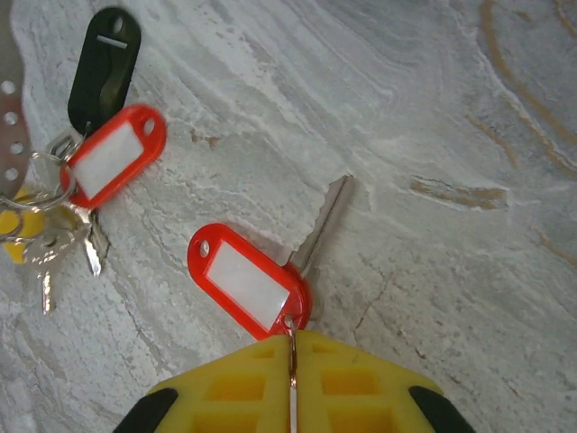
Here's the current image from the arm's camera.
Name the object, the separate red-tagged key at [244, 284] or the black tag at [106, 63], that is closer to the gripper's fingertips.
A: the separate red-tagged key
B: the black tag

A

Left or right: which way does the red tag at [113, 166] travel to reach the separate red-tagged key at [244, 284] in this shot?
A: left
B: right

B

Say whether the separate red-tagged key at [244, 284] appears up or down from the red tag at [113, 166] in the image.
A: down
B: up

A

